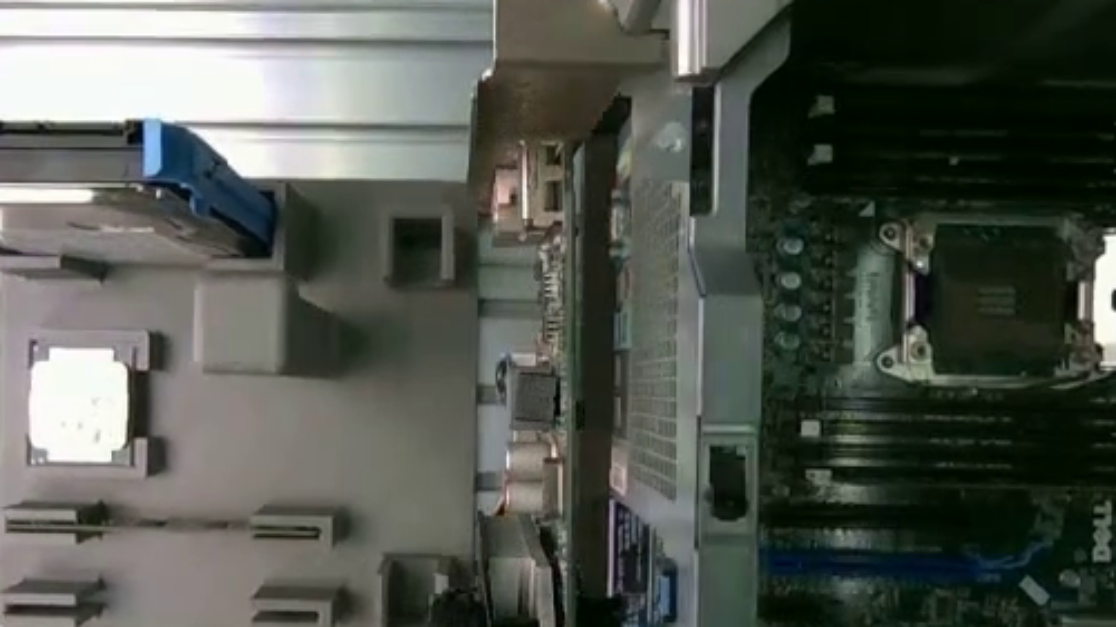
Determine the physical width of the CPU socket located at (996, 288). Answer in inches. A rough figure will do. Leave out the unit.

3

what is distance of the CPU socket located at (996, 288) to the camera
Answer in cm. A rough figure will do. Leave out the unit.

38

